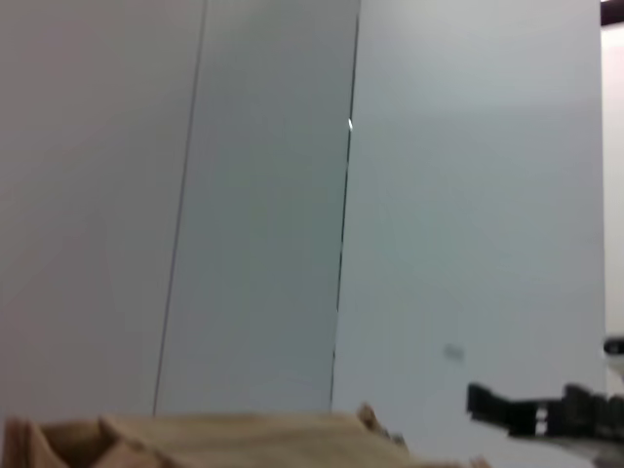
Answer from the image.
- real distance the spot at (384, 51) to the spot at (92, 159): 65.1 centimetres
- depth of the spot at (612, 50): 154.3 centimetres
- camera depth of the spot at (92, 159): 54.6 centimetres
